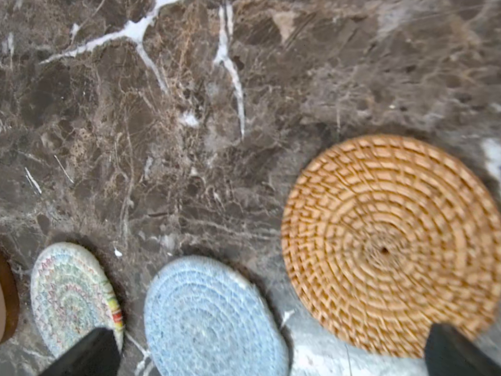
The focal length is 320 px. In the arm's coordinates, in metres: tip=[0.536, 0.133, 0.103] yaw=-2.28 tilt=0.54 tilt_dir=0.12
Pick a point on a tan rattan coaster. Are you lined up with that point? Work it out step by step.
Tan rattan coaster: at (395, 250)
Spot straight below the gripper: (336, 247)
Gap right in the image: about 0.030 m
Gap up in the image: about 0.002 m
Image right, in the arm's axes = (cos(yaw), sin(yaw)) = (cos(-2.28), sin(-2.28)) = (-0.651, -0.759)
Image up, in the arm's axes = (-sin(yaw), cos(yaw)) = (0.759, -0.651)
Move = gap right * image right + gap up * image up = 0.030 * (-0.651, -0.759) + 0.002 * (0.759, -0.651) = (-0.018, -0.024) m
New position = tip + move = (0.536, 0.133) + (-0.018, -0.024) = (0.518, 0.109) m
Distance to move = sqrt((-0.018)^2 + (-0.024)^2) = 0.030 m
Lined up (within 0.02 m)? 0.030 >= 0.02, so no
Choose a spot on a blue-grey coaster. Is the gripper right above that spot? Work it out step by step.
Blue-grey coaster: at (216, 345)
Spot straight below the gripper: (336, 247)
Gap right in the image: about -0.074 m
Gap up in the image: about -0.073 m
Image right, in the arm's axes = (cos(yaw), sin(yaw)) = (cos(-2.28), sin(-2.28)) = (-0.651, -0.759)
Image up, in the arm's axes = (-sin(yaw), cos(yaw)) = (0.759, -0.651)
Move = gap right * image right + gap up * image up = -0.074 * (-0.651, -0.759) + (-0.073) * (0.759, -0.651) = (-0.007, 0.104) m
New position = tip + move = (0.536, 0.133) + (-0.007, 0.104) = (0.529, 0.237) m
Distance to move = sqrt((-0.007)^2 + 0.104^2) = 0.104 m
Lined up (within 0.02 m)? 0.104 >= 0.02, so no
